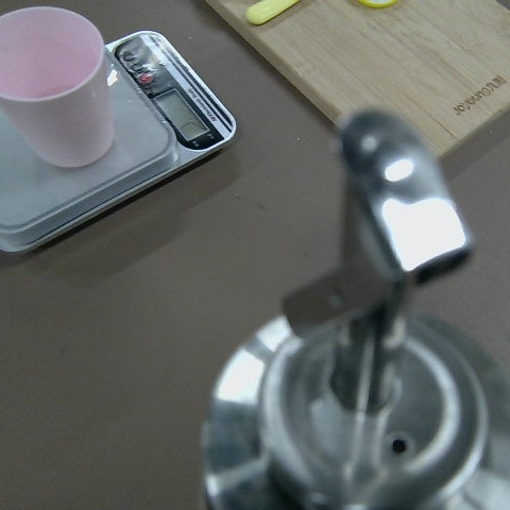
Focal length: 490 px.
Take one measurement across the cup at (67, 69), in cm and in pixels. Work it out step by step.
Actual size ~ 7.2 cm
Edges: (10, 118), (102, 41)
Apparent size = sqrt((102 - 10)**2 + (118 - 41)**2) = 120 px
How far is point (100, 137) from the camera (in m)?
0.342
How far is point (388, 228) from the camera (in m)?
0.092
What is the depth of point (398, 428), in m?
0.132
